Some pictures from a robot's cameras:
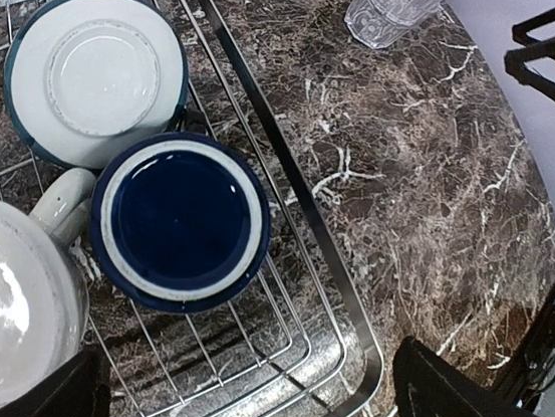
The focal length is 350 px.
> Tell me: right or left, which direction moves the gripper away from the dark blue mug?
right
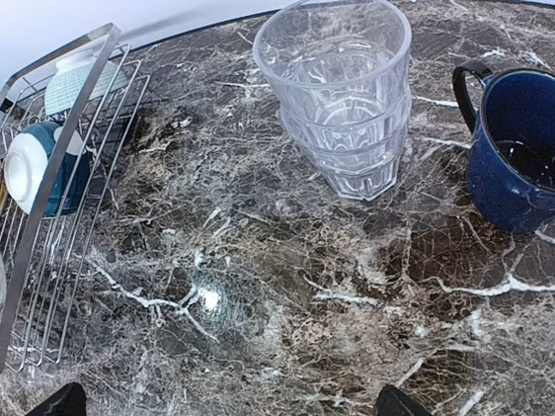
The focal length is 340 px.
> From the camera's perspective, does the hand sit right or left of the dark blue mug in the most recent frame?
left
